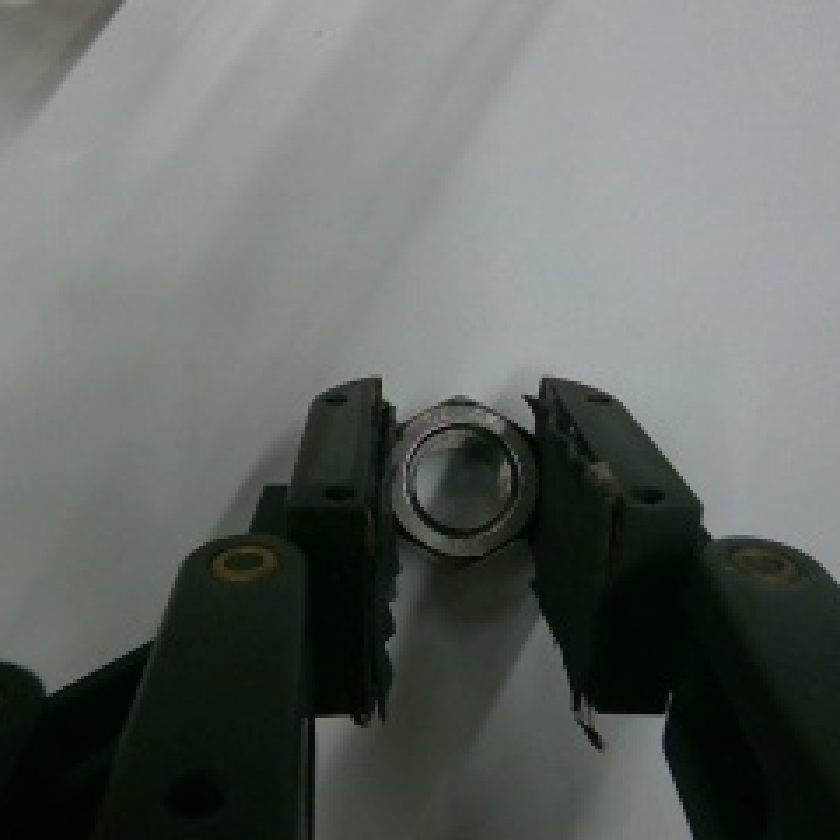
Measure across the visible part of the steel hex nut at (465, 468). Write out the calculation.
True span ≈ 2.0 cm
Endpoints: (465, 400), (465, 558)
Span in the image = 558 - 400 = 158 px
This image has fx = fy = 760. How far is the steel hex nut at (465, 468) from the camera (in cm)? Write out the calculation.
Depth = focal length × true span / span in the image = 760 × 2.0 / 158 = 9.6 cm
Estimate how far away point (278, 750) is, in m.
0.048
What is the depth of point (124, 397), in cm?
11.5
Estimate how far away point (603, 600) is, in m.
0.068
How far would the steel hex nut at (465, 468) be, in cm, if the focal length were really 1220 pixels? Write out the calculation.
Depth = focal length × true span / span in the image = 1220 × 2.0 / 158 = 15.4 cm
